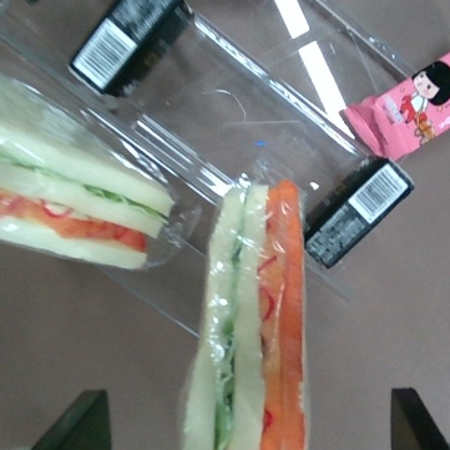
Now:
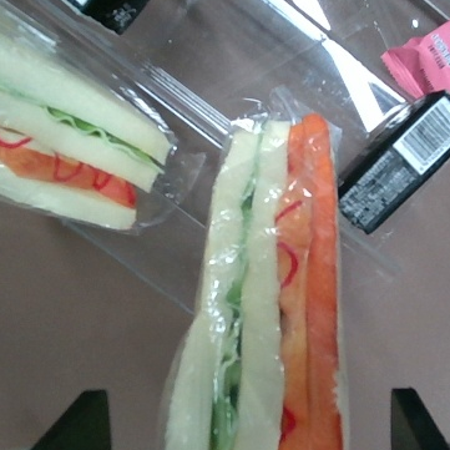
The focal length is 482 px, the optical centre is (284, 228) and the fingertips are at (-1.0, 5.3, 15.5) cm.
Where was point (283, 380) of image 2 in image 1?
[264, 390]
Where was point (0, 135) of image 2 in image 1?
[51, 209]
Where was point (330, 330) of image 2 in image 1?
[297, 354]
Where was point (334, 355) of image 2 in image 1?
[300, 372]
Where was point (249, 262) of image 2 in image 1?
[239, 304]
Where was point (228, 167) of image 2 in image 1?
[221, 227]
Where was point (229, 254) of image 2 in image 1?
[224, 298]
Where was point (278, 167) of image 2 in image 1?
[259, 228]
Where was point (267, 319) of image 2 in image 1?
[252, 346]
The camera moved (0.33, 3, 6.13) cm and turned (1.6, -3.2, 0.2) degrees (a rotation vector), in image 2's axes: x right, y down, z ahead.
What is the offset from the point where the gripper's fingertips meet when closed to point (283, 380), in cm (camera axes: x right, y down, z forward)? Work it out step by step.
Match in image 1: (264, 390)
Lens distortion: small
Corrected for the turn = (264, 390) rotated by (-1.6, 3.2, -0.2) degrees = (291, 405)
Disparity in y = 405 - 380 = 25 px
Pixels from centre = 405 - 228 = 177 px
Depth = (focal length × move down - pixels from centre × move ahead) / disparity = (482 × 3 - 177 × 6.13) / 25 = (1446 - 1085.01) / 25 = 360.99 / 25 = 14.4 cm
Right of the camera = (x - centre x) × depth / focal length = (283 - 284) × 14.4 / 482 = 0.0 cm
Down from the camera = (y - centre y) × depth / focal length = (380 - 228) × 14.4 / 482 = 4.5 cm
Offset = (right, down, depth) - fingertips = (0.0, 4.5, 14.4) - (-1.0, 5.3, 15.5) = (1.0, -0.8, -1.1) cm
Would closing now pinch that exact spot? yes
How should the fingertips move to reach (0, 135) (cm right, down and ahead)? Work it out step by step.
Match in image 1: (51, 209)
Lens distortion: small
Corrected for the turn = (51, 209) rotated by (-1.6, 3.2, -0.2) degrees = (83, 224)
Disparity in y = 224 - 135 = 89 px
Pixels from centre = 224 - 228 = -4 px
Depth = (focal length × move down - pixels from centre × move ahead) / disparity = (482 × 3 - (-4) × 6.13) / 89 = (1446 - (-24.52)) / 89 = 1470.52 / 89 = 16.5 cm
Right of the camera = (x - centre x) × depth / focal length = (0 - 284) × 16.5 / 482 = -9.7 cm
Down from the camera = (y - centre y) × depth / focal length = (135 - 228) × 16.5 / 482 = -3.2 cm
Offset = (right, down, depth) - fingertips = (-9.7, -3.2, 16.5) - (-1.0, 5.3, 15.5) = (-8.7, -8.5, 1.0) cm
Would closing now pinch that exact spot? no
